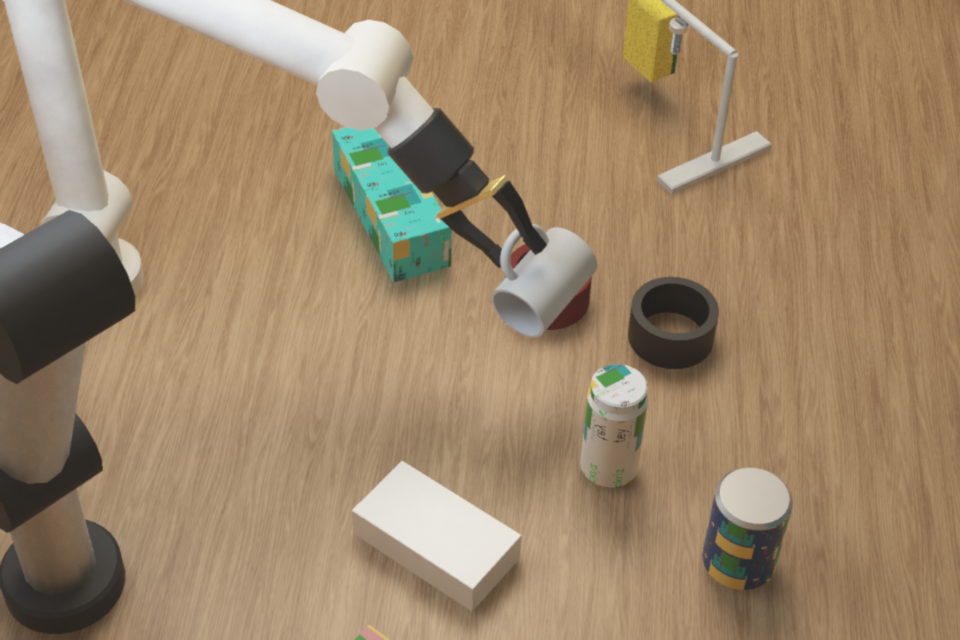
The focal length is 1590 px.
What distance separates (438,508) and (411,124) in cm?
38.0

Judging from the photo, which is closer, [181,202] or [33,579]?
[33,579]

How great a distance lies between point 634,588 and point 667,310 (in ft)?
1.248

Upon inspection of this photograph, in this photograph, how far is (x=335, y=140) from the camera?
1934 mm

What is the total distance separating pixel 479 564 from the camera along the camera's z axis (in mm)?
1542

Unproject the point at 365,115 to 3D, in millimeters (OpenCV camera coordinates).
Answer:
(-111, -199, 1550)

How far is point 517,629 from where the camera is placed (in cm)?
154.0

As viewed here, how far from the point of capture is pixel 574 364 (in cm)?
177.4

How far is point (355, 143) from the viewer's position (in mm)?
1922

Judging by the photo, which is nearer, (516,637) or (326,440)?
(516,637)

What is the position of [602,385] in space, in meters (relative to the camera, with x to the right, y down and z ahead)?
(0.121, 0.065, 1.577)

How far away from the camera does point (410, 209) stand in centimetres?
184.4

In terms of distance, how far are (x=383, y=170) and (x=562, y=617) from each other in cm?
60.9

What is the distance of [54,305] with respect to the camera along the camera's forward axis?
110.3 centimetres

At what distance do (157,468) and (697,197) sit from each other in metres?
0.742

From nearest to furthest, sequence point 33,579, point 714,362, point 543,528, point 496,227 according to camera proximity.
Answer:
1. point 33,579
2. point 543,528
3. point 714,362
4. point 496,227

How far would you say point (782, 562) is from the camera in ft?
5.246
